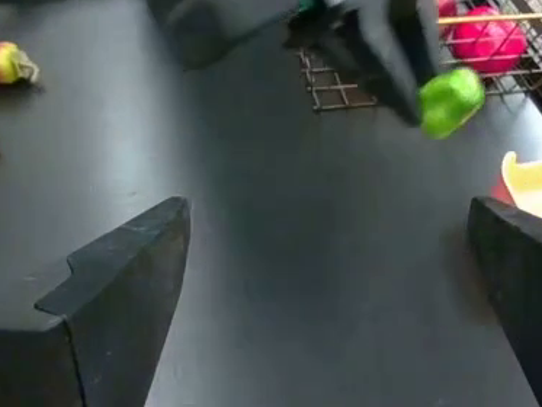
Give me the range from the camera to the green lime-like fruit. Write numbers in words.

Twenty-two centimetres

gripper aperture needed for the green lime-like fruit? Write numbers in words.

Four centimetres

